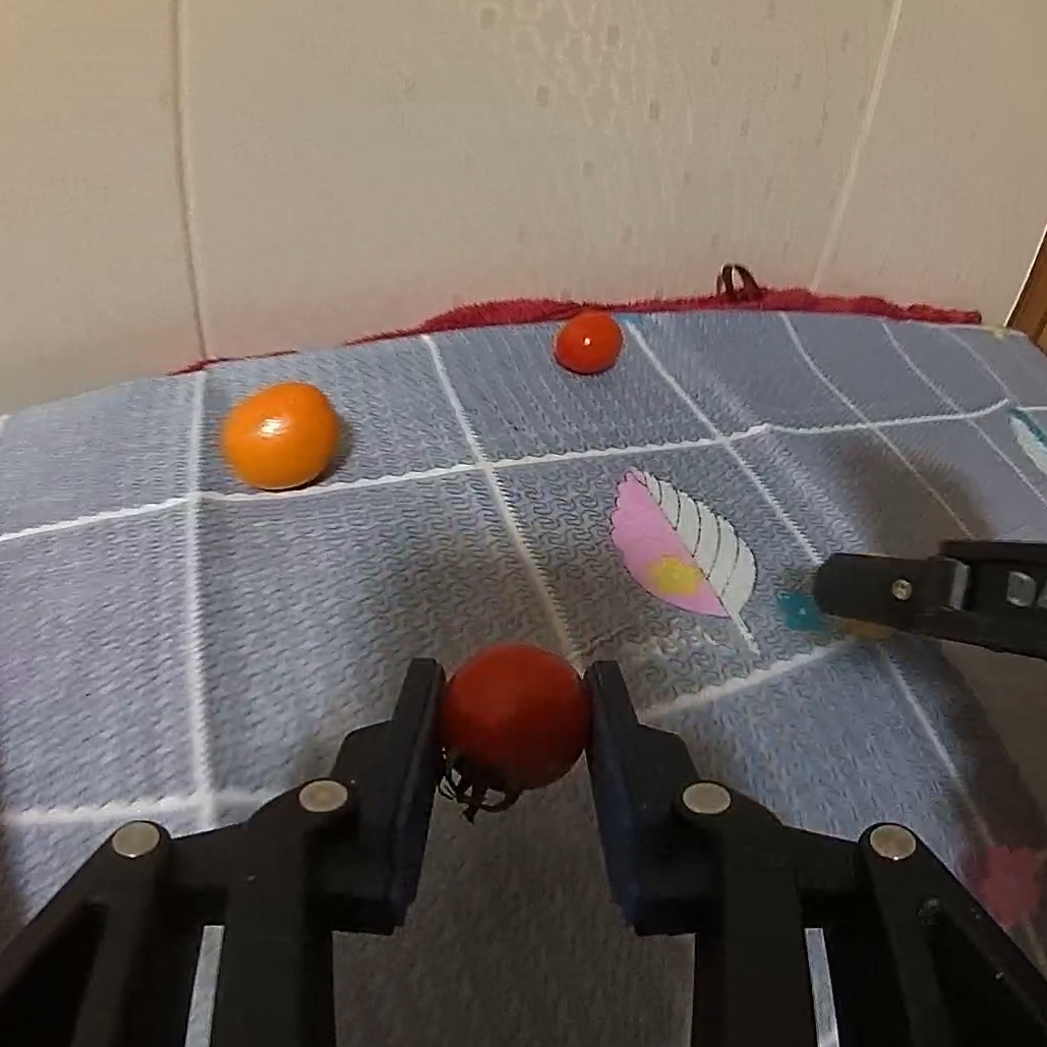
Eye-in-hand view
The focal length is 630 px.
If I want a cropped picture showing the orange fruit seen at 280,439 without the red tomato seen at 591,342, should I cut from the left or right side?
right
Tapping the orange fruit seen at 280,439 on its left side as the camera sees it: will that move the orange fruit seen at 280,439 away from the red tomato seen at 591,342?
no
If the grey checked cloth seen at 161,640 were pushed sideways toward the image's nearest edge, would it go right or left?
left
A vertical line starts at the photo's centre and slides sideways. To cross the grey checked cloth seen at 161,640 before reaching a side edge, which way should it slide, right or left?
left
